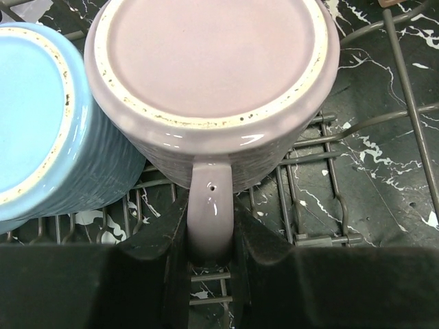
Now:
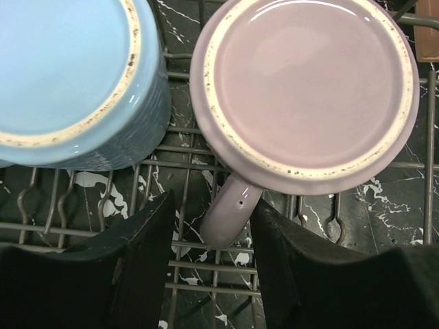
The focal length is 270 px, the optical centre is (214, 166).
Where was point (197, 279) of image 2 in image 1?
[207, 292]
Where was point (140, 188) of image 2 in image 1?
[134, 213]
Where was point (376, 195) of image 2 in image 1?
[376, 159]
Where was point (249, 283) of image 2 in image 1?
hidden
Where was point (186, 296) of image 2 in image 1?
[201, 312]
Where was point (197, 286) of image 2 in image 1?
[209, 299]
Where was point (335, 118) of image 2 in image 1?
[253, 87]
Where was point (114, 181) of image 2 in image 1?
[110, 213]
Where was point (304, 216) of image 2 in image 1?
[302, 202]
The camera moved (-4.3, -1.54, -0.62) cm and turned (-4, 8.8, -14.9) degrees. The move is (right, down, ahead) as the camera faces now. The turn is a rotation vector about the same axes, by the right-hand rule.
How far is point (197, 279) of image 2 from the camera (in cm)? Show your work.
Match in image 1: (207, 292)
Lens distortion: small
With the camera's turn undone = (207, 292) rotated by (4, -8.8, 14.9) degrees = (136, 261)
Parallax in x = 136 - 197 = -61 px
Pixels from centre = 136 - 214 = -78 px
Depth = (focal length * move right - pixels from centre * move ahead) / parallax = (270 * (-4.3) - (-78) * (-0.62)) / (-61) = (-1161 - 48.36) / (-61) = -1209.36 / (-61) = 19.8 cm
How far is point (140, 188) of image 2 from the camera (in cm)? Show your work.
Match in image 1: (134, 213)
Lens distortion: small
With the camera's turn undone = (134, 213) rotated by (4, -8.8, 14.9) degrees = (80, 167)
Parallax in x = 80 - 140 = -60 px
Pixels from centre = 80 - 214 = -134 px
Depth = (focal length * move right - pixels from centre * move ahead) / parallax = (270 * (-4.3) - (-134) * (-0.62)) / (-60) = (-1161 - 83.08) / (-60) = -1244.08 / (-60) = 20.7 cm
